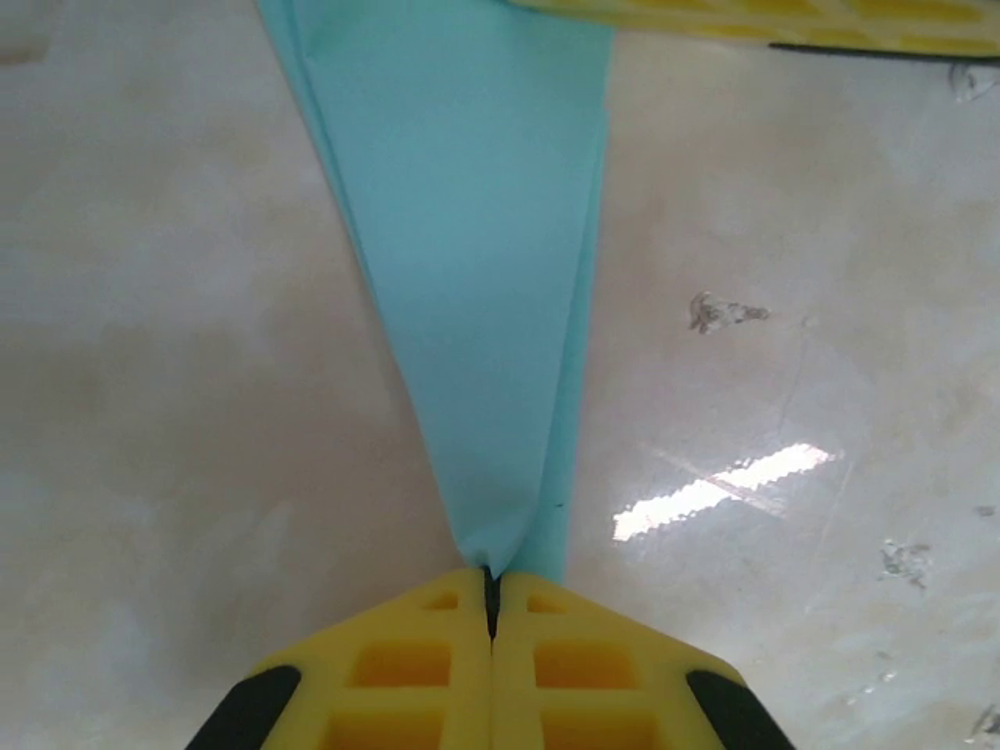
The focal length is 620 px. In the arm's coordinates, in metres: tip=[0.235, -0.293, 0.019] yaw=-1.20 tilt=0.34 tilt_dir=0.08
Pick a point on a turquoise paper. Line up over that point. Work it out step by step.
Turquoise paper: pixel (469, 236)
Spot straight below the gripper: (490, 583)
Offset right in the picture ≈ -0.003 m
Offset up in the picture ≈ 0.055 m
Picture right, in the arm's axes = (cos(yaw), sin(yaw)) = (cos(-1.20), sin(-1.20)) = (0.362, -0.932)
Picture up, in the arm's axes = (-sin(yaw), cos(yaw)) = (0.932, 0.362)
Move = offset right * picture right + offset up * picture up = -0.003 * (0.362, -0.932) + 0.055 * (0.932, 0.362) = (0.050, 0.023) m
Goal = tip + move = (0.235, -0.293) + (0.050, 0.023) = (0.285, -0.270) m
Distance to move = sqrt(0.050^2 + 0.023^2) = 0.055 m
Lined up before moving (within 0.02 m)? 0.055 >= 0.02, so no
